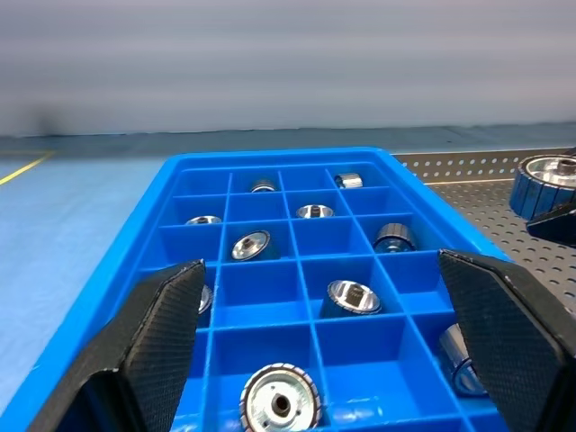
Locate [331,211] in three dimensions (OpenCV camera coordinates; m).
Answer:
(0.037, -0.006, 0.313)

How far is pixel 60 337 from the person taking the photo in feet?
0.49

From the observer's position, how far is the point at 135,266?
217mm

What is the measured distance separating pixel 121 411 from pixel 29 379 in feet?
0.33

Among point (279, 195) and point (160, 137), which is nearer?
point (279, 195)

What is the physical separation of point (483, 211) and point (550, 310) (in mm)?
345

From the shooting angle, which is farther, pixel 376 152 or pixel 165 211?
pixel 376 152

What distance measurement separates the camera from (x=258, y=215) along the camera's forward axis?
0.33 meters

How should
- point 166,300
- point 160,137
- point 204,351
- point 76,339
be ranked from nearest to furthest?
1. point 166,300
2. point 76,339
3. point 204,351
4. point 160,137

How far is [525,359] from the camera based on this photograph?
0.07 metres

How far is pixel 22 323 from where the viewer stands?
235 millimetres

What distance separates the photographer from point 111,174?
1.548 feet

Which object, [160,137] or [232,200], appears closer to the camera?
[232,200]

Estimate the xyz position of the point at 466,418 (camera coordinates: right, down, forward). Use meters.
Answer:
(0.068, 0.076, 0.135)

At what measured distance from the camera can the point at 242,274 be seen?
0.23 m

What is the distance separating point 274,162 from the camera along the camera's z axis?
368mm

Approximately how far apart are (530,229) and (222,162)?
27.8 centimetres

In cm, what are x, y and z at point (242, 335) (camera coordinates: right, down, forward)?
(-2.3, 5.9, 17.9)

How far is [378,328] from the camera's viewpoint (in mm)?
186

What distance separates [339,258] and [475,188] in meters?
0.28

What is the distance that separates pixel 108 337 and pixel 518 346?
77 millimetres

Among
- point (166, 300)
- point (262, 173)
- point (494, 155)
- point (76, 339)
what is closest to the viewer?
point (166, 300)

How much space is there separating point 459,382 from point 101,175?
466 mm
